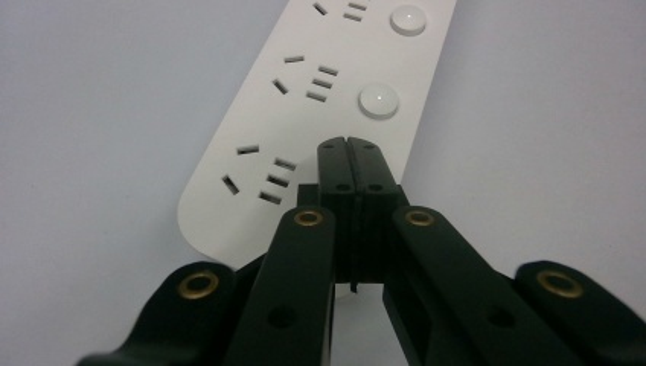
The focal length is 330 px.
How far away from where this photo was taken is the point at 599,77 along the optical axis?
0.548ft

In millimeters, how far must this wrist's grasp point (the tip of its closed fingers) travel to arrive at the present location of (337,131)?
21

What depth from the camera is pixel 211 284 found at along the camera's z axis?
0.204 ft

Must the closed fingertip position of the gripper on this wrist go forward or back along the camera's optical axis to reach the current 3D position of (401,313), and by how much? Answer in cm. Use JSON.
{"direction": "back", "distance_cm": 3.3}

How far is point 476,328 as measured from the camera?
1.90 inches

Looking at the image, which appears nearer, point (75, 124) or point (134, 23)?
point (75, 124)

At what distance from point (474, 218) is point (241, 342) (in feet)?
0.39

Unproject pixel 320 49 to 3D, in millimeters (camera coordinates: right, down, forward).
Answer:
(-1, -56, 137)

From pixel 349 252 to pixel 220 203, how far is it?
0.05m

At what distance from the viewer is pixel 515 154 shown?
0.15 m

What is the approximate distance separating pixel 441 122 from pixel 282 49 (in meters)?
0.08

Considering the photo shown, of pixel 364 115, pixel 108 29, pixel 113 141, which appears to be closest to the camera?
pixel 364 115

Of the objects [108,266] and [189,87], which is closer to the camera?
[108,266]

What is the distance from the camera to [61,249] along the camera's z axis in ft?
0.45

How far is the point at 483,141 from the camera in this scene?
0.15 meters

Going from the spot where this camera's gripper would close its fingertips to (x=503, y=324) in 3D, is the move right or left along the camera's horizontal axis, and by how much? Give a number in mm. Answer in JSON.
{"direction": "right", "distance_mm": 24}

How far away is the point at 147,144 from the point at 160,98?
26 mm

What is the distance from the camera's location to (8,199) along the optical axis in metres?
0.14

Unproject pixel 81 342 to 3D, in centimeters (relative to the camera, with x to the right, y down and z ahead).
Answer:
(-9.1, 6.0, 12.3)

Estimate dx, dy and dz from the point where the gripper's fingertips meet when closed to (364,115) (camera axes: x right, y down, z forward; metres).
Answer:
(0.011, -0.021, 0.018)

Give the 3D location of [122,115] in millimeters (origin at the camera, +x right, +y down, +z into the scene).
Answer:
(-98, -33, 160)

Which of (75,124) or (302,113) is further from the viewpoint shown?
(75,124)

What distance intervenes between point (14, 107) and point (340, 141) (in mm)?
167

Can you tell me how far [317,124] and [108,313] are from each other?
0.355ft

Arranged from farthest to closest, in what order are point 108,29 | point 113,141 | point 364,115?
1. point 108,29
2. point 113,141
3. point 364,115

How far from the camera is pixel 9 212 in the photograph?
0.466ft

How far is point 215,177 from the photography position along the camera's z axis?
117mm
